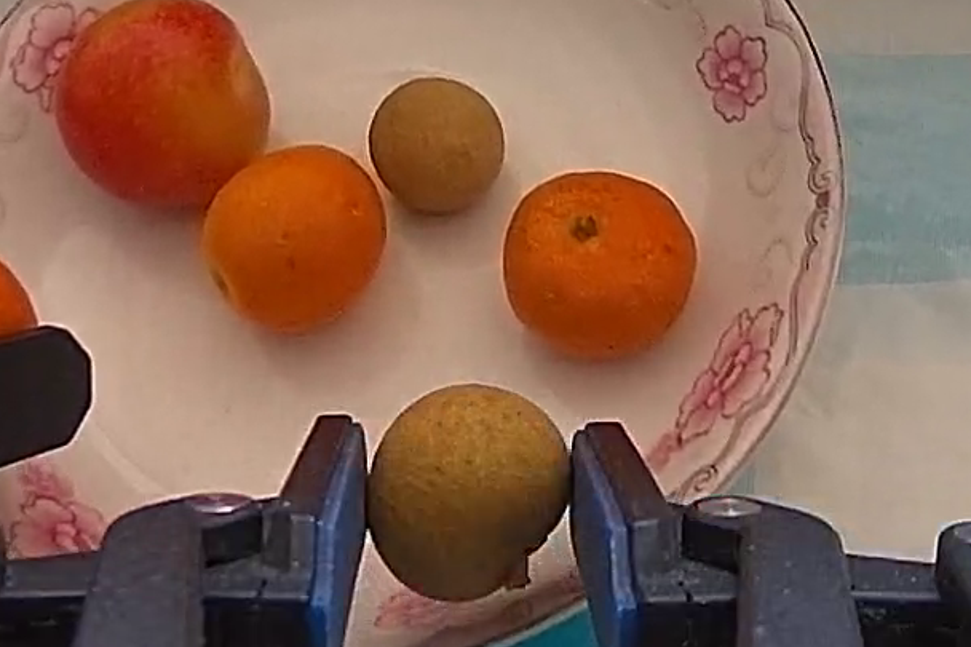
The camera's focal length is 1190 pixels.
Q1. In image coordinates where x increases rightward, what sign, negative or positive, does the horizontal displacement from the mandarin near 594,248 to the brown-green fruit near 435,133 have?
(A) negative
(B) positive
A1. A

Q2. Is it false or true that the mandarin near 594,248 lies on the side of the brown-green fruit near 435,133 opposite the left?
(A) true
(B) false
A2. A

